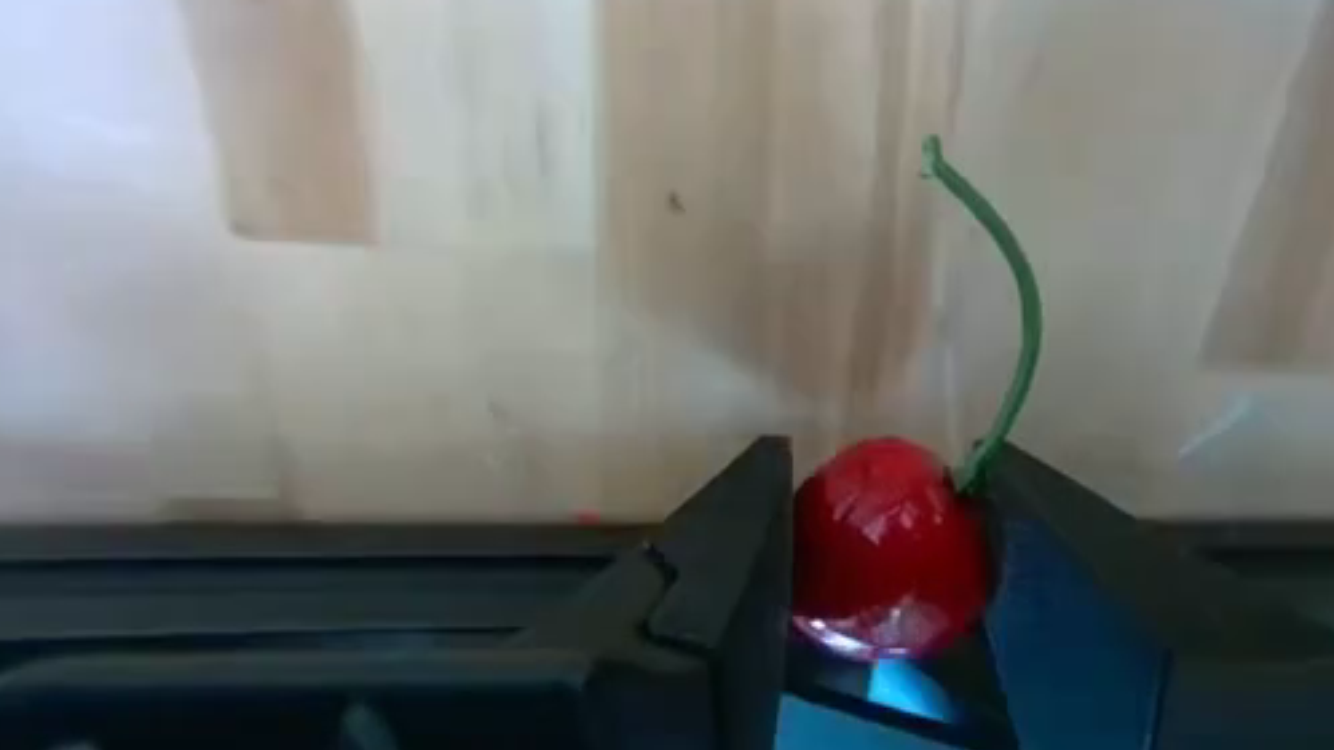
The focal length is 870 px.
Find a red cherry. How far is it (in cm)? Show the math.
Pixel: (890, 555)
Opposite edges: (890, 437), (890, 654)
Apparent span = 654 - 437 = 217 px
True span ≈ 2.5 cm
Depth = focal length · true span / apparent span = 870 · 2.5 / 217 = 10.0 cm
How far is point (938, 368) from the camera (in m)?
0.153
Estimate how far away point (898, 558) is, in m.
0.096
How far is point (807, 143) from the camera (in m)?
0.130
